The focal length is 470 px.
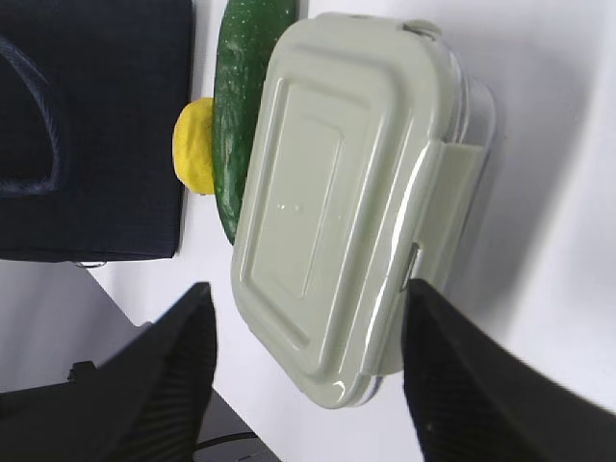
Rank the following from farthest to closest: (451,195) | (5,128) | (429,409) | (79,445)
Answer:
1. (5,128)
2. (451,195)
3. (429,409)
4. (79,445)

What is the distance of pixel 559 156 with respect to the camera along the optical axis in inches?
6.63

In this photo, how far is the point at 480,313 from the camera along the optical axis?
0.194 metres

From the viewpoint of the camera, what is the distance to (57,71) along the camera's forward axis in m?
0.348

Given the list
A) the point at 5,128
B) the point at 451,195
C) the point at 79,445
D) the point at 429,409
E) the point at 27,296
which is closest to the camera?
the point at 79,445

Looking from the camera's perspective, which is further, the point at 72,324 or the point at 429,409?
the point at 72,324

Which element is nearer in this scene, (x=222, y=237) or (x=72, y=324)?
(x=222, y=237)

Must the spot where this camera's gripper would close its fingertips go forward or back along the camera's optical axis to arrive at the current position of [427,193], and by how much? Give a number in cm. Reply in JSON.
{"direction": "forward", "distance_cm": 2.6}

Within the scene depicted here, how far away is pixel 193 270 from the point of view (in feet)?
1.406

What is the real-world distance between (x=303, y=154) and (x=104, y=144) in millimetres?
251

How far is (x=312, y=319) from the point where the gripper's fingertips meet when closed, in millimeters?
63

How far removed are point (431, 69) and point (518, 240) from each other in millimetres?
78

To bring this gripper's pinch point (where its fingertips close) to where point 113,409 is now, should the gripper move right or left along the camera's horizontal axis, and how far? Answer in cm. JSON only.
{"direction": "left", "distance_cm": 2.7}

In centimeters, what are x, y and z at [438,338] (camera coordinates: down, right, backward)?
(2.4, 2.4, -9.0)

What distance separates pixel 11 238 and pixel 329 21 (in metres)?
0.313

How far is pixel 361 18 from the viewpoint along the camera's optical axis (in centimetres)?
17.1

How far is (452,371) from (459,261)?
126mm

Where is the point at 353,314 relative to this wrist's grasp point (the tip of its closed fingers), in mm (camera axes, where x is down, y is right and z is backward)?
(10, 17, -46)

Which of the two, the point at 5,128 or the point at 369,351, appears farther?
the point at 5,128

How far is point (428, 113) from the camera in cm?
14.3

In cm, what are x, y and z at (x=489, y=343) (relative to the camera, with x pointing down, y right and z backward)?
(2.4, 3.3, -8.8)

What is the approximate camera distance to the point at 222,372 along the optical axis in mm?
386

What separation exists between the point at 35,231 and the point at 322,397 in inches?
11.65

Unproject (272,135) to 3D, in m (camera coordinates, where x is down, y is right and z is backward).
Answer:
(-0.034, -0.016, -0.204)

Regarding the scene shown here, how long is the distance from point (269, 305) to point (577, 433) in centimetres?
15.7

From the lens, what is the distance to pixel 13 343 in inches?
34.75

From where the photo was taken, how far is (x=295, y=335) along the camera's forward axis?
19.1 cm
